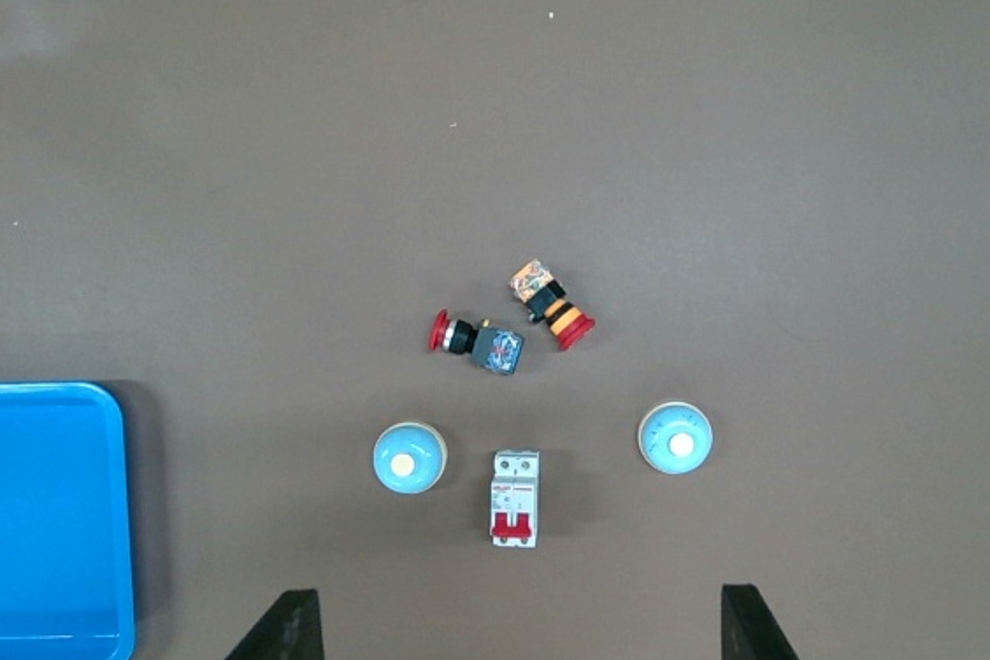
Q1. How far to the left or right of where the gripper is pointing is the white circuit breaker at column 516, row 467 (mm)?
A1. left 26 mm

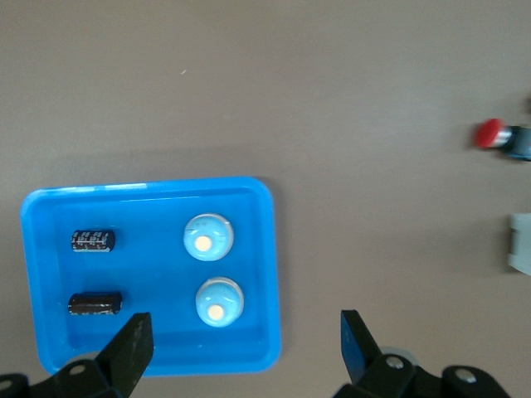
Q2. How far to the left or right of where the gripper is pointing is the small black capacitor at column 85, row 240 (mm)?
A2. left 224 mm

